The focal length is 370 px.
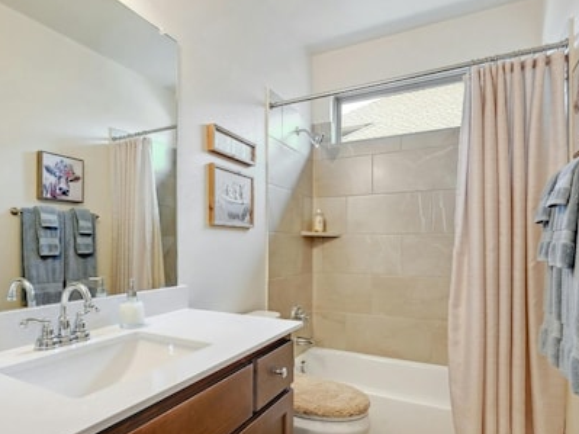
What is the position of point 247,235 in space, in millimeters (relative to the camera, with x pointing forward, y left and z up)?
(2054, 250, -113)

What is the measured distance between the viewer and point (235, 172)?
6.38 ft

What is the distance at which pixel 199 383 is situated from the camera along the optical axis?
2.61 feet

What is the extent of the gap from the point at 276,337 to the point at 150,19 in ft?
4.30

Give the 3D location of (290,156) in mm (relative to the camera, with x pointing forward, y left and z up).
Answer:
(2608, 10, 411)

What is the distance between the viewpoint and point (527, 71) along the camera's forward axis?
1968 millimetres

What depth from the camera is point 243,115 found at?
2.05 m

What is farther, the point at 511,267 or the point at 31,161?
the point at 511,267

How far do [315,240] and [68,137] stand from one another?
6.59 ft

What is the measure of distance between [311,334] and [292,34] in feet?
7.04

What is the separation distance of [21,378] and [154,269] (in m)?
0.68

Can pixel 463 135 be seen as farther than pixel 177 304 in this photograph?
Yes

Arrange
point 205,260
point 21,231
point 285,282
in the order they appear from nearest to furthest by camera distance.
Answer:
1. point 21,231
2. point 205,260
3. point 285,282

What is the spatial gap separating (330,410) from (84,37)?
1666 millimetres

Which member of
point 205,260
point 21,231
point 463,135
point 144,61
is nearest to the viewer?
point 21,231

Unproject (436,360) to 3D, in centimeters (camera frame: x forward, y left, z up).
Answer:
(246, -95, -96)

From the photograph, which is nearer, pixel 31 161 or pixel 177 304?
pixel 31 161

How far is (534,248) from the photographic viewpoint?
1816mm

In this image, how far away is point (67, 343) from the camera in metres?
0.94

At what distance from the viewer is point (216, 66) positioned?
6.09 feet

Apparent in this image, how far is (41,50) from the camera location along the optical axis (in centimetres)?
107

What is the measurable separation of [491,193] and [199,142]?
56.1 inches

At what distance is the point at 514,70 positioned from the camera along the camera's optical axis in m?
1.99
